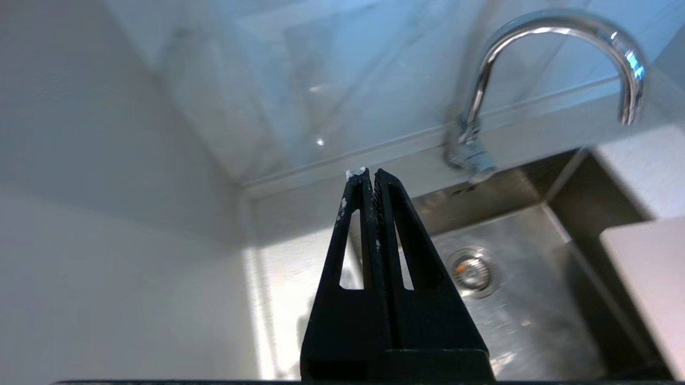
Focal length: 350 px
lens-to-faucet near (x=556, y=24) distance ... 15 inches
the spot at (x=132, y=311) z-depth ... 12 inches
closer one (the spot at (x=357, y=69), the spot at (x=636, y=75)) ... the spot at (x=636, y=75)
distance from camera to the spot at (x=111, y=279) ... 11 inches
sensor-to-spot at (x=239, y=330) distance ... 19 inches
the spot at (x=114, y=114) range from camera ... 13 inches
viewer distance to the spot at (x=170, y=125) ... 17 inches
